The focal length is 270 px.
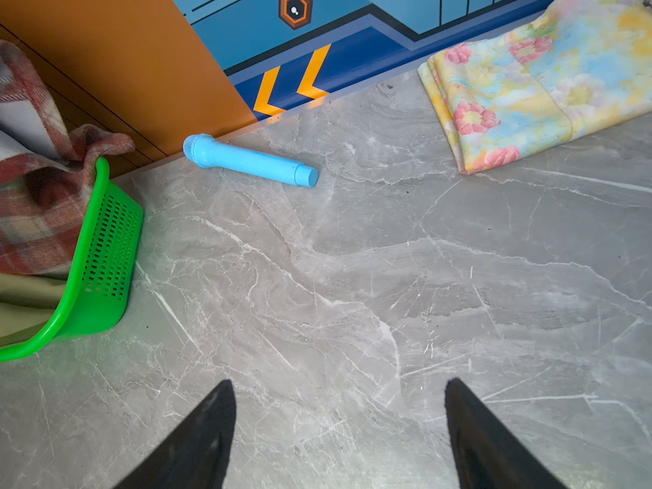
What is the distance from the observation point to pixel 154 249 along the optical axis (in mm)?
448

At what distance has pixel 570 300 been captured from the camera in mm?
240

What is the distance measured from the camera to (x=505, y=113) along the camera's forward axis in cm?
28.9

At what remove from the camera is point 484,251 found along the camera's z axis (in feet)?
0.914

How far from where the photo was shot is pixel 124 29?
14.14 inches

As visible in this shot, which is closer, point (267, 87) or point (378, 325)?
point (378, 325)

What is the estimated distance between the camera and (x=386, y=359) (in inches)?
10.97

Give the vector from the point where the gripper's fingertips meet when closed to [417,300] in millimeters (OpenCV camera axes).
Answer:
(93, 8, 191)

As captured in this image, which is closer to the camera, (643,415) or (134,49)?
(643,415)

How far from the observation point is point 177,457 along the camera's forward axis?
6.7 centimetres

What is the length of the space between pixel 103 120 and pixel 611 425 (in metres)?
0.726

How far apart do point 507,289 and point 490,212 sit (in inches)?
3.10

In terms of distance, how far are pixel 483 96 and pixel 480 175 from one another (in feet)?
0.285

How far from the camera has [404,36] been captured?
0.391 metres

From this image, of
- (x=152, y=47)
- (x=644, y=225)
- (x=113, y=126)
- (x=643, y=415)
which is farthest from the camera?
(x=113, y=126)

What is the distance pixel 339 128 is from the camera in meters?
0.402

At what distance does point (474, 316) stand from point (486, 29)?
0.399 meters

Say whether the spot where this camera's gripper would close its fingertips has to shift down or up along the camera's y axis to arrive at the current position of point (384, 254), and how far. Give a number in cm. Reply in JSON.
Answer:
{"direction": "up", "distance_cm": 3.7}

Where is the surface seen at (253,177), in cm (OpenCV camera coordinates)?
(-11.0, -9.6, 42.8)

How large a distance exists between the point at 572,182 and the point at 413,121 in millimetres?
191

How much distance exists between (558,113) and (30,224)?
66.4 centimetres

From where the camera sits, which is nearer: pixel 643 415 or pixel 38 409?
pixel 643 415

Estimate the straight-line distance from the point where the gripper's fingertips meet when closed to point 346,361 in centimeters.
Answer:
20.8

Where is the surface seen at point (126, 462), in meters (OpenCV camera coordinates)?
(-0.232, 0.240, 0.341)

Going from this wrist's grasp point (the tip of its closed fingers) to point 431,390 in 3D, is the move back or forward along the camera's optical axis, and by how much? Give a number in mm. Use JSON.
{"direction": "forward", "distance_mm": 161}

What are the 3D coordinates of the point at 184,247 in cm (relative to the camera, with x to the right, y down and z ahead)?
(-21.1, 0.4, 42.7)

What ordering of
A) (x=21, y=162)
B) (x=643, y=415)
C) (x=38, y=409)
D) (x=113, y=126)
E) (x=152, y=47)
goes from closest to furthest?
1. (x=643, y=415)
2. (x=21, y=162)
3. (x=152, y=47)
4. (x=38, y=409)
5. (x=113, y=126)
